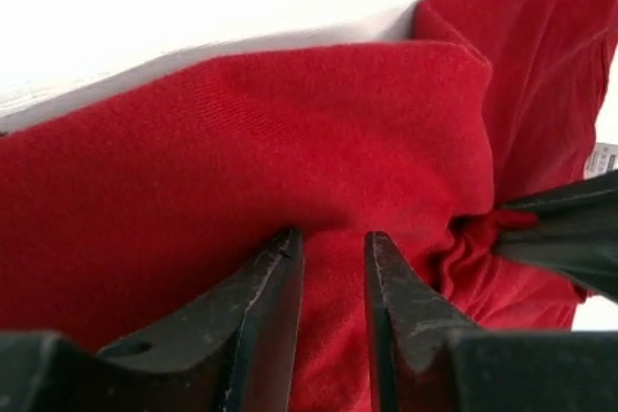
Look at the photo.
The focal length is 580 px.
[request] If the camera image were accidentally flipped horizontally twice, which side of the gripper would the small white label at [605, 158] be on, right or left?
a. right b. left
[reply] a. right
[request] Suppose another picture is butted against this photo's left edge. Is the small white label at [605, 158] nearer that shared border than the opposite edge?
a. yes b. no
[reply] b. no
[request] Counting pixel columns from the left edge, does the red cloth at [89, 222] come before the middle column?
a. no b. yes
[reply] b. yes
